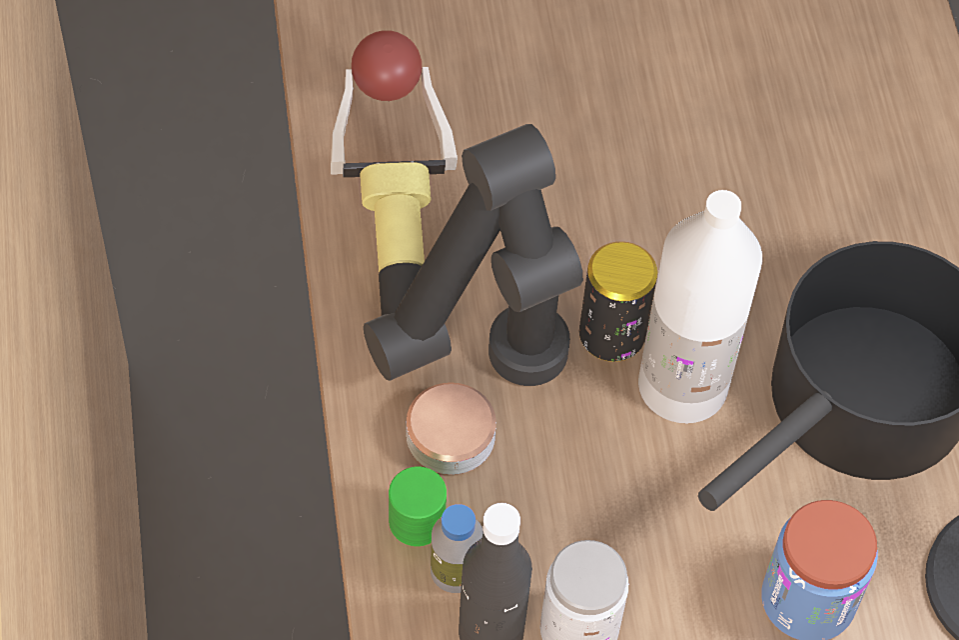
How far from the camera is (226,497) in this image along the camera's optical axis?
10.244ft

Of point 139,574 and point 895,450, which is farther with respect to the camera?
point 139,574

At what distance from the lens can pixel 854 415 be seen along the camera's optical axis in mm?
2038

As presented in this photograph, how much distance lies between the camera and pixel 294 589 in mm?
3054

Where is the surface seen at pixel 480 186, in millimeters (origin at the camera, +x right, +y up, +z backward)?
(1, 120, -2006)

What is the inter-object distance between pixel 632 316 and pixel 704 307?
151 mm

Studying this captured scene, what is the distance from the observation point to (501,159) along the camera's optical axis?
6.517ft

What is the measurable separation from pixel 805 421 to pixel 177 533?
4.256 feet

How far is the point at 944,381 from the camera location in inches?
86.11

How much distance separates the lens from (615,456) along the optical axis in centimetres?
213.7

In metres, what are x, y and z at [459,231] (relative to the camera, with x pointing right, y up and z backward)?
(-0.019, 0.081, -2.039)

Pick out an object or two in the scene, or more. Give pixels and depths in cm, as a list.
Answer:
- pot (868,362): 219.6 cm

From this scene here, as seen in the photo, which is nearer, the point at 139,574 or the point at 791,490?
the point at 791,490

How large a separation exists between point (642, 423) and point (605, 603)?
0.911 ft

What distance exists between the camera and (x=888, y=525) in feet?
6.919

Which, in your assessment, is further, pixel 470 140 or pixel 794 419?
pixel 470 140

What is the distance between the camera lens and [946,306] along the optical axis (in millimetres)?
2171

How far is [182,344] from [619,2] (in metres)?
1.078
